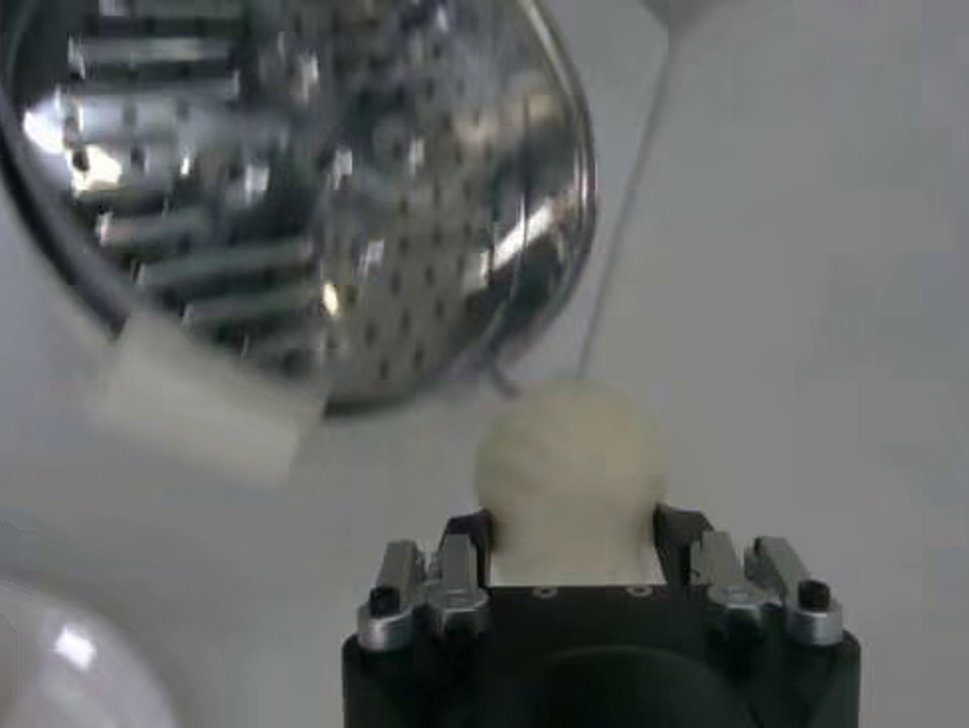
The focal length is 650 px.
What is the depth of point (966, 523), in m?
0.36
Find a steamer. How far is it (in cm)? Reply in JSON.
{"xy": [287, 190], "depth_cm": 35.9}
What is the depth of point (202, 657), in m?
0.43
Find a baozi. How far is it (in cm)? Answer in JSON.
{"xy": [572, 475], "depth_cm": 22.3}
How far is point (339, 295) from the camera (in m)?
0.37
